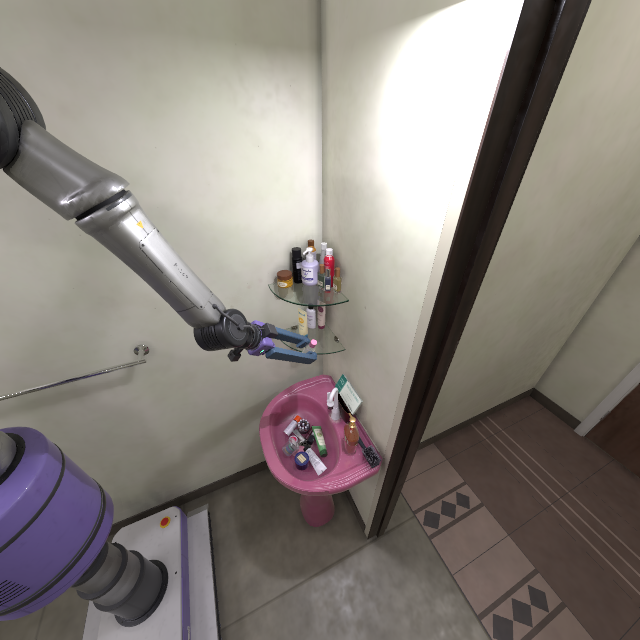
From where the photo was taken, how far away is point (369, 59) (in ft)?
1.850

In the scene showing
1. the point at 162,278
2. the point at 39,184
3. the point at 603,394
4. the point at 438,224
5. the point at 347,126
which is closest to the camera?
the point at 39,184

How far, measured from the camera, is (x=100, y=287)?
31.89 inches

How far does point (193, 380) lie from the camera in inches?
44.64

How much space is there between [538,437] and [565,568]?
2.487 feet

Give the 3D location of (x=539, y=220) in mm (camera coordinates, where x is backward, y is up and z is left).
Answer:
(-1007, 373, -823)

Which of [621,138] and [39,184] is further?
[621,138]

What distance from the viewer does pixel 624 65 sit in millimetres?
776

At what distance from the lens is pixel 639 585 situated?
4.207 ft

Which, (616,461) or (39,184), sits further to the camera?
(616,461)

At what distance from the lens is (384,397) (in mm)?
870

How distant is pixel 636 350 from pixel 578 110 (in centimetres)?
150.7

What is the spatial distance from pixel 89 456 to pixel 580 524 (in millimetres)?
2490

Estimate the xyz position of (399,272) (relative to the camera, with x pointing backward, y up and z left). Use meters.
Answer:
(-0.644, 0.114, -0.191)

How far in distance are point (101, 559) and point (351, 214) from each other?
51.55 inches

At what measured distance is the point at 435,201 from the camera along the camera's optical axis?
49.7 centimetres

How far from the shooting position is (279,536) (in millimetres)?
1449

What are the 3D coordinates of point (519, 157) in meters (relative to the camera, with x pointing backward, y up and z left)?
(-0.416, 0.251, -0.309)

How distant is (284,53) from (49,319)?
0.997 metres

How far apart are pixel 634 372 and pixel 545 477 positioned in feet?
2.636

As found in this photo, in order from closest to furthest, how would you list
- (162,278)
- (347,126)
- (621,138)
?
1. (162,278)
2. (347,126)
3. (621,138)

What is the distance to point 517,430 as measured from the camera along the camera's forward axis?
6.341 feet
